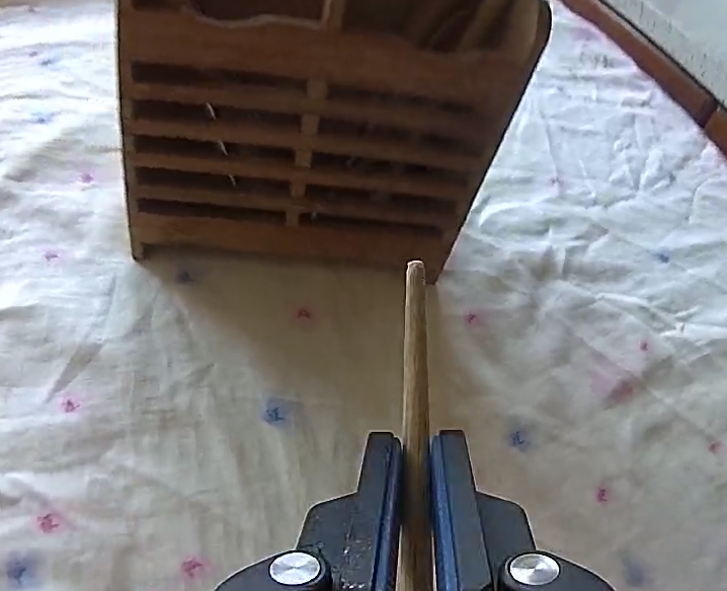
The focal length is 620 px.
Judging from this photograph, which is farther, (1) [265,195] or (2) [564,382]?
(2) [564,382]

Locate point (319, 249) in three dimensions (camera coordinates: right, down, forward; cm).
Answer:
(-1.9, -1.9, 26.8)

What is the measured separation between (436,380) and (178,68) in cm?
15.5

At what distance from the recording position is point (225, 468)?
0.208 m

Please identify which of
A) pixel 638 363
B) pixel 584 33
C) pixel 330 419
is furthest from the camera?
pixel 584 33

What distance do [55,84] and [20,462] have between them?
23.5 cm

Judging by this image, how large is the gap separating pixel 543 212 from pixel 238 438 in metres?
0.214

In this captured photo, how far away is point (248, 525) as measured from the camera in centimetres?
19.6

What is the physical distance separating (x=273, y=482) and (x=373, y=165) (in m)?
0.123

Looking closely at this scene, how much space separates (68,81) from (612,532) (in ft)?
1.209

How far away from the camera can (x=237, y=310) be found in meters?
0.253

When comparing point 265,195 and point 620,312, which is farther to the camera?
point 620,312

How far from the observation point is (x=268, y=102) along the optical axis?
0.209 m

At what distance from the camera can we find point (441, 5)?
229 millimetres

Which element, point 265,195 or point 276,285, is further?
point 276,285

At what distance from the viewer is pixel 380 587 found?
0.078 meters

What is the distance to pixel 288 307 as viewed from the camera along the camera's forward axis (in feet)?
0.852

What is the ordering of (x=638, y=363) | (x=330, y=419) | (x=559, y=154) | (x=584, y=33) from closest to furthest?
1. (x=330, y=419)
2. (x=638, y=363)
3. (x=559, y=154)
4. (x=584, y=33)

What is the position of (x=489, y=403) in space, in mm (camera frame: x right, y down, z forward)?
(51, 44, 249)

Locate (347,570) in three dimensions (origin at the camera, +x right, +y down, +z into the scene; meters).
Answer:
(-0.003, 0.038, 0.081)

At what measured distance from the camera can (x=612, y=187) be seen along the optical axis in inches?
14.92

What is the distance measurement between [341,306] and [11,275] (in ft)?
0.474

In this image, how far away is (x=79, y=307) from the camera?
0.770ft
